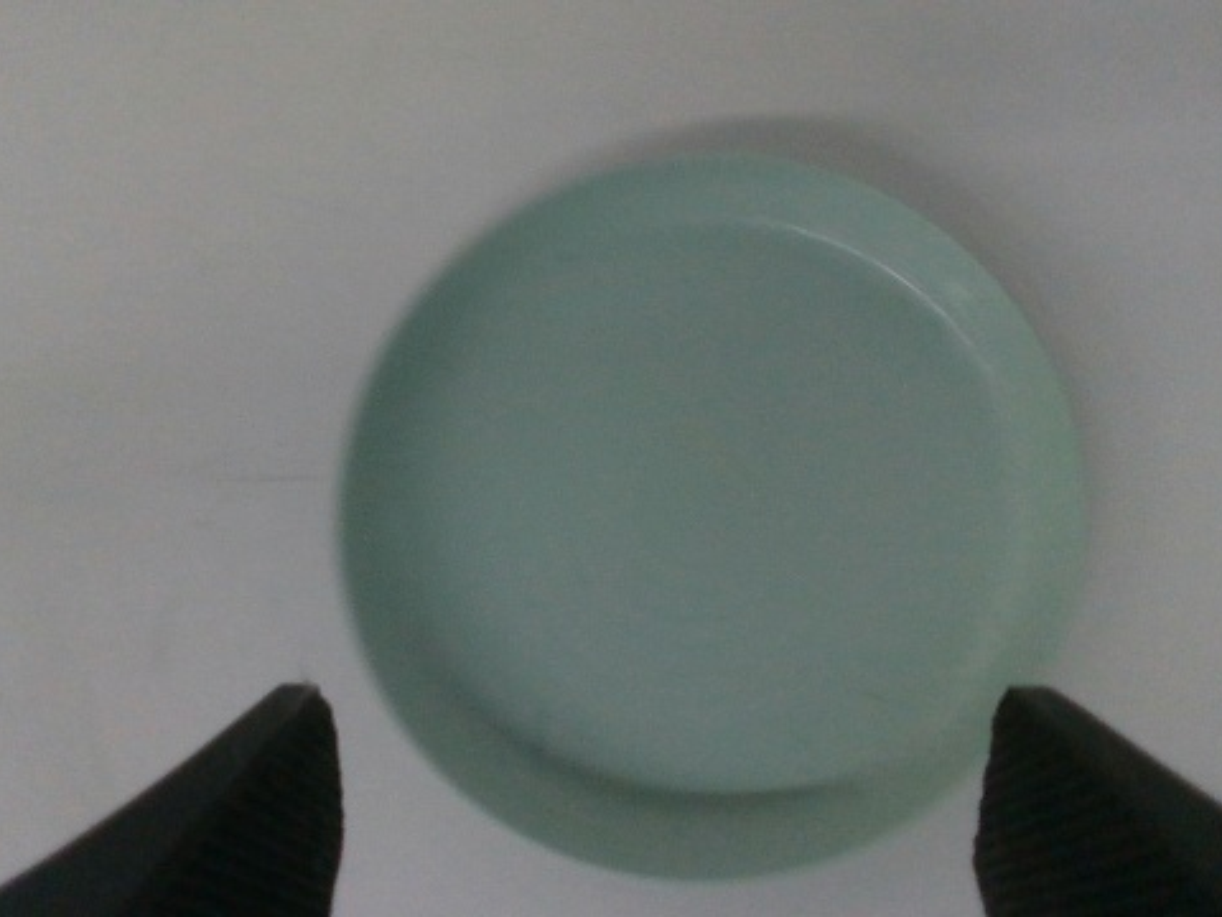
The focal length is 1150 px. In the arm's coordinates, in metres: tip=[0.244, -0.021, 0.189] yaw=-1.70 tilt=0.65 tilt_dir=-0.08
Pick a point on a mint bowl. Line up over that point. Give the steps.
Mint bowl: at (706, 497)
Going straight down, the gripper lands at: (653, 800)
Offset right in the image ≈ 0.015 m
Offset up in the image ≈ 0.074 m
Image right, in the arm's axes = (cos(yaw), sin(yaw)) = (cos(-1.70), sin(-1.70)) = (-0.129, -0.992)
Image up, in the arm's axes = (-sin(yaw), cos(yaw)) = (0.992, -0.129)
Move = offset right × image right + offset up × image up = 0.015 × (-0.129, -0.992) + 0.074 × (0.992, -0.129) = (0.071, -0.024) m
Goal = tip + move = (0.244, -0.021) + (0.071, -0.024) = (0.315, -0.045) m
Length of the move = √(0.071² + (-0.024)²) = 0.075 m
Lined up before moving (within 0.02 m)? 0.075 ≥ 0.02, so no
